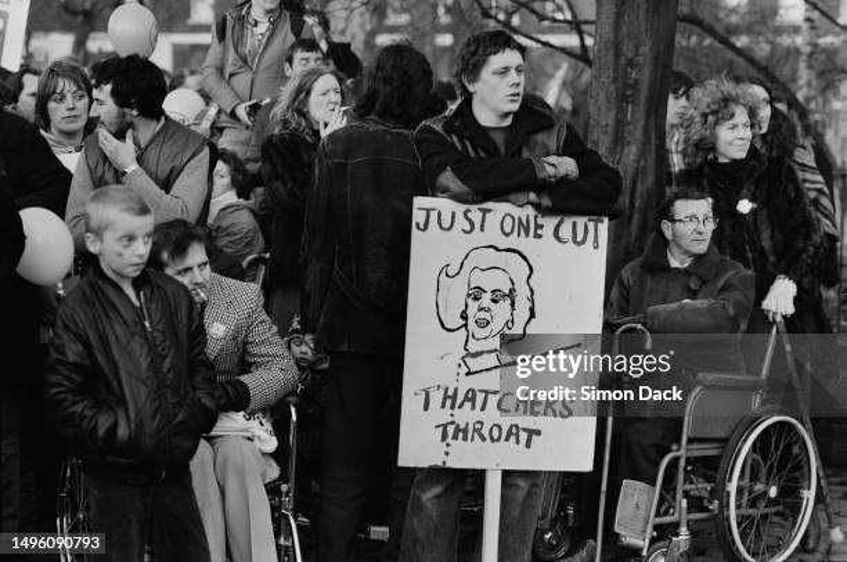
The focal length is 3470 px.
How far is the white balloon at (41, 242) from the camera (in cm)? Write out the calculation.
Opposite edges: (43, 208), (43, 287)
Actual span ~ 30.0 cm
Apparent span = 287 - 208 = 79 px
Distance = focal length * actual span / apparent span = 3470 * 30.0 / 79 = 1317.7 cm
